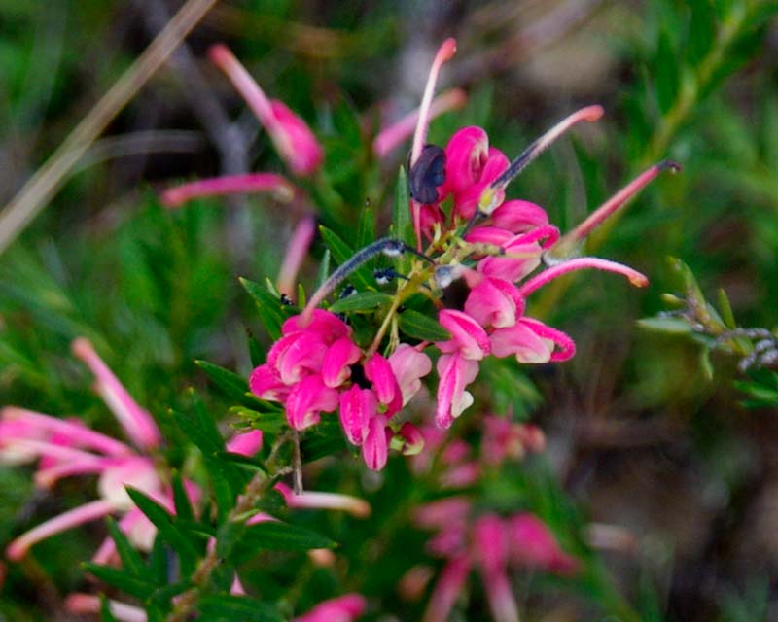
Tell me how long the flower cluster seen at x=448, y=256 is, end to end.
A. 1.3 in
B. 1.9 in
B. 1.9 in
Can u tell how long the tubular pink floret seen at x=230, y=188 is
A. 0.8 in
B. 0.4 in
A. 0.8 in
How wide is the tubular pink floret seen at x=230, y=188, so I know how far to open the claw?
0.1 in
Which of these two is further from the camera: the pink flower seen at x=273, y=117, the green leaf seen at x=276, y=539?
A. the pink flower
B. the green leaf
A. the pink flower
